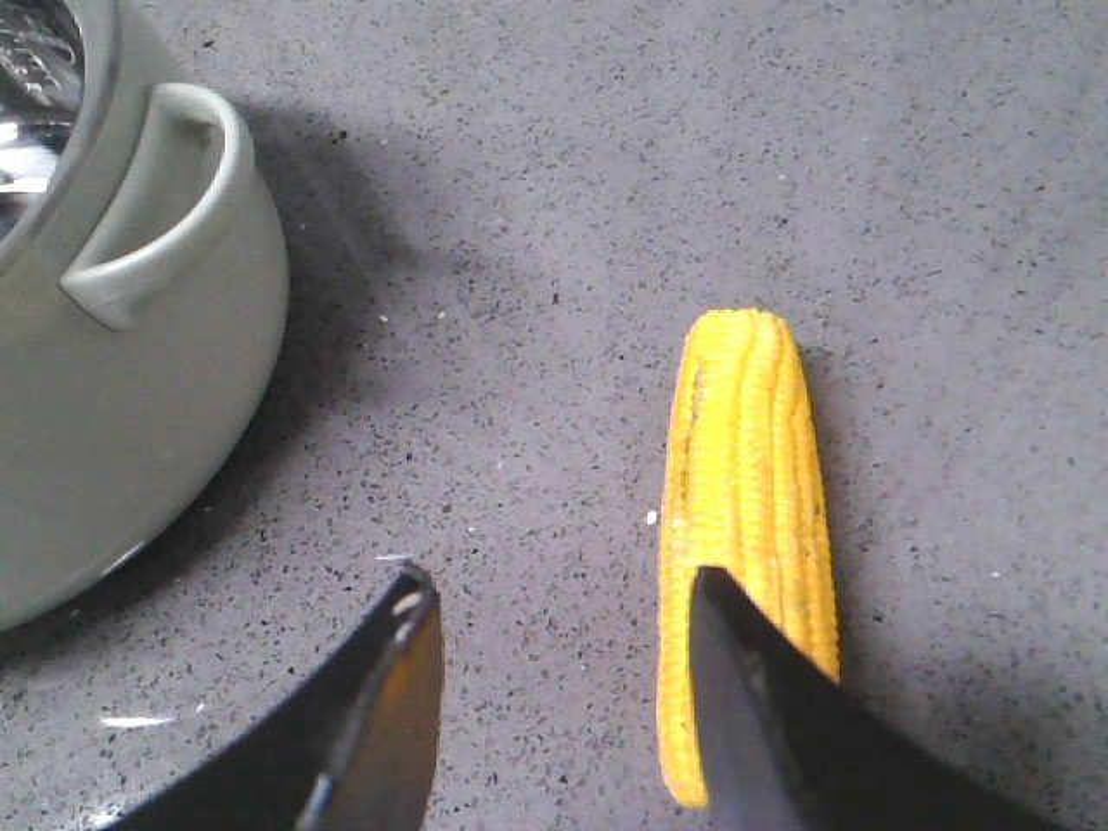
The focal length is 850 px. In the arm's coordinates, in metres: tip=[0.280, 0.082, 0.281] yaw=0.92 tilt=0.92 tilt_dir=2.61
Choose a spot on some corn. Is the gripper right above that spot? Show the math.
Corn: pixel (745, 511)
Where the gripper would land: (658, 787)
Error right in the image ≈ 0.034 m
Error up in the image ≈ 0.064 m
Image right, in the arm's axes = (cos(yaw), sin(yaw)) = (cos(0.92), sin(0.92)) = (0.606, 0.796)
Image up, in the arm's axes = (-sin(yaw), cos(yaw)) = (-0.796, 0.606)
Move = error right * image right + error up * image up = 0.034 * (0.606, 0.796) + 0.064 * (-0.796, 0.606) = (-0.030, 0.066) m
Goal = tip + move = (0.280, 0.082) + (-0.030, 0.066) = (0.250, 0.148) m
Distance to move = sqrt((-0.030)^2 + 0.066^2) = 0.072 m
Lined up (within 0.02 m)? 0.072 >= 0.02, so no
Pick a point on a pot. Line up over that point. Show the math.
Pot: pixel (144, 267)
Where the gripper would land: (658, 787)
Error right in the image ≈ -0.114 m
Error up in the image ≈ 0.115 m
Image right, in the arm's axes = (cos(yaw), sin(yaw)) = (cos(0.92), sin(0.92)) = (0.606, 0.796)
Image up, in the arm's axes = (-sin(yaw), cos(yaw)) = (-0.796, 0.606)
Move = error right * image right + error up * image up = -0.114 * (0.606, 0.796) + 0.115 * (-0.796, 0.606) = (-0.161, -0.021) m
Goal = tip + move = (0.280, 0.082) + (-0.161, -0.021) = (0.119, 0.061) m
Distance to move = sqrt((-0.161)^2 + (-0.021)^2) = 0.162 m
Lined up already (within 0.02 m)? 0.162 >= 0.02, so no
